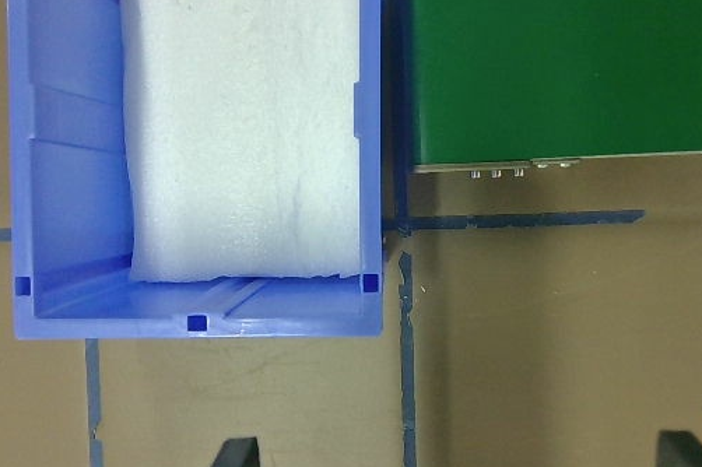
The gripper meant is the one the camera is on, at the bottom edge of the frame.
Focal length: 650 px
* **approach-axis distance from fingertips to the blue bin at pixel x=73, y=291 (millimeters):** 231
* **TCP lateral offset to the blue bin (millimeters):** left by 214
